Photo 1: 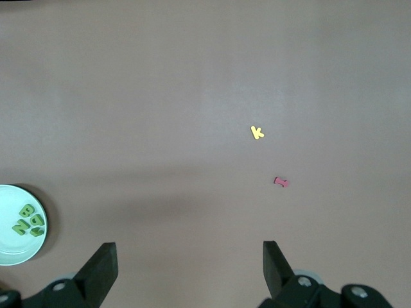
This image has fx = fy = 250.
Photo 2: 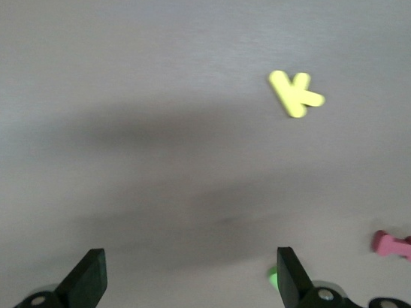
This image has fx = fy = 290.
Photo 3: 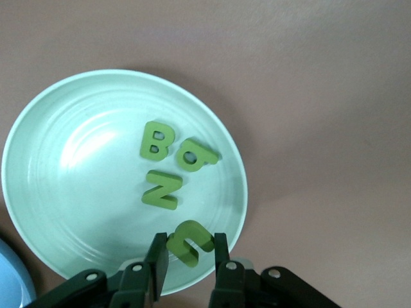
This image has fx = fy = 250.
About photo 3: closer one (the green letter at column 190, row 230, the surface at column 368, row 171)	The green letter at column 190, row 230
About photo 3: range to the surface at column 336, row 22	18.9 centimeters
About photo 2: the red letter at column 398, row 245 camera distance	20.5 centimeters
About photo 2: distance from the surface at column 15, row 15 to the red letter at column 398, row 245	29.8 centimeters
